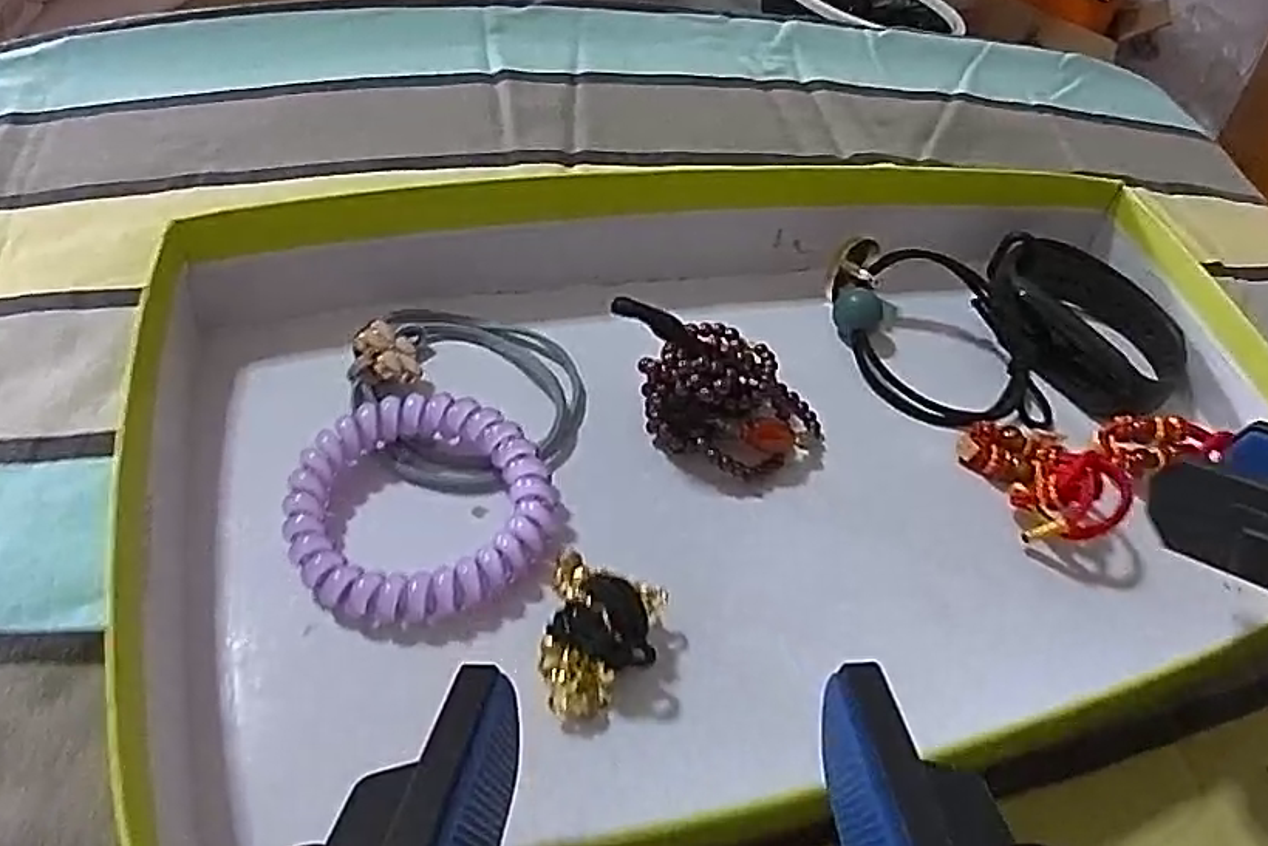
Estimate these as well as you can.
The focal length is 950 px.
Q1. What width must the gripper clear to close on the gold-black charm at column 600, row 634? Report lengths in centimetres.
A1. 2.1 centimetres

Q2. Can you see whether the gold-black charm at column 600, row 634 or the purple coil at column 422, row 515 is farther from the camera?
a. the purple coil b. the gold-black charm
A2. a

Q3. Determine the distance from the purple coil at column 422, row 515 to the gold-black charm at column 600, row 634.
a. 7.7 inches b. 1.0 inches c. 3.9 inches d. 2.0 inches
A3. d

